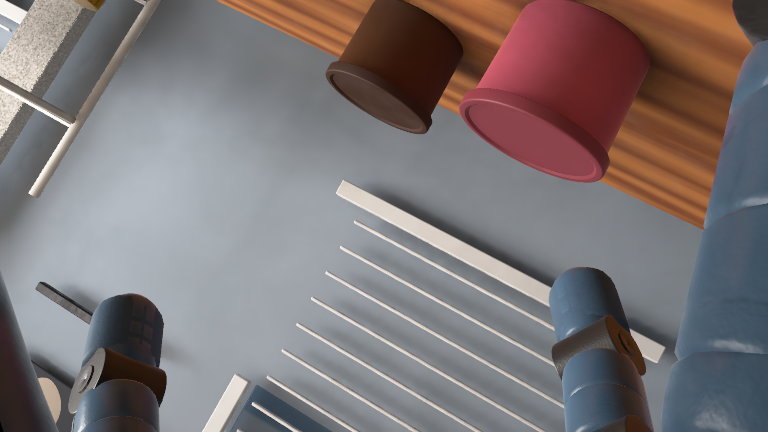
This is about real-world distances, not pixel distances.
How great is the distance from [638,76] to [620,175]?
25.2cm

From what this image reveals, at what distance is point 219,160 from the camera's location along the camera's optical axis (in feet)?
7.008

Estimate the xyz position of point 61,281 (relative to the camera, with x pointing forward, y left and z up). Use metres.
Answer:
(2.140, 1.046, -0.212)

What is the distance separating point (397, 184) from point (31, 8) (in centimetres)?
134.8

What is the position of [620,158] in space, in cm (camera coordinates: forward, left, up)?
(60.7, -21.8, 5.3)

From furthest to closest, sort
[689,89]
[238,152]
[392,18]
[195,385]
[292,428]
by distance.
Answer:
[238,152], [195,385], [292,428], [392,18], [689,89]

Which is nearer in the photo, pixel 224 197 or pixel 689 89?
pixel 689 89

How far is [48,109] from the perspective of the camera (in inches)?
61.50

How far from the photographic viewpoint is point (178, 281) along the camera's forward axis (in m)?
2.076

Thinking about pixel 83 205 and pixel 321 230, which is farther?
pixel 83 205

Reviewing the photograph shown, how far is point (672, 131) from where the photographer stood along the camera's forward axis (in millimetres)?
501

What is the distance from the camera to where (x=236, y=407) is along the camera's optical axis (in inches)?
75.20

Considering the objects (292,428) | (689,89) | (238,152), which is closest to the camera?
(689,89)

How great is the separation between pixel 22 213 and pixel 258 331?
0.929 meters

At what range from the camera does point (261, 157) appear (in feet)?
6.938

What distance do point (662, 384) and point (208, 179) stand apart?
148.2 cm

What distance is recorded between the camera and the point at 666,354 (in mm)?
1808

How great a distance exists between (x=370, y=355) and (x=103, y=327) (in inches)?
71.39

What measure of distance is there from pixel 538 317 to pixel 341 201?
0.683m

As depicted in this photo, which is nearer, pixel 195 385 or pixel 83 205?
pixel 195 385

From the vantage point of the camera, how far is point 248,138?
213.5cm

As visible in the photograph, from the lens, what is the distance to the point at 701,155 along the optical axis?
20.22 inches

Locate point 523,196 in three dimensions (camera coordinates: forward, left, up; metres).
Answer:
(1.956, -0.414, 0.058)
